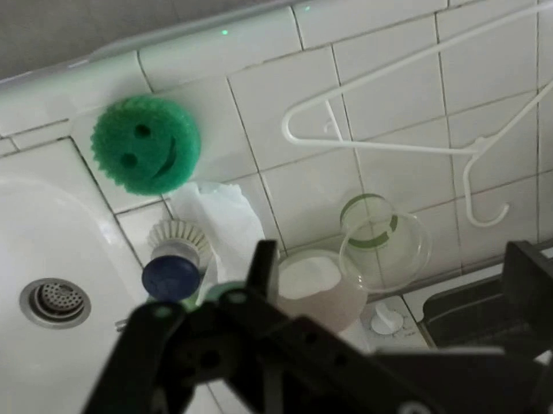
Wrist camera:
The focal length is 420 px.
**Question:** Range to pixel (22, 383)? Reply in plain English.
**Answer:** Approximately 0.807 meters.

**Question:** Range to the green sponge at (147, 145)? Reply in plain English.
**Answer:** Approximately 0.424 meters.

**Question:** Range to pixel (422, 126)? Reply in plain English.
**Answer:** Approximately 0.473 meters.

**Question:** Range to pixel (99, 114)? Reply in plain English.
**Answer:** Approximately 0.446 meters.

**Question:** Range to pixel (88, 181)? Reply in plain English.
**Answer:** Approximately 0.477 meters.

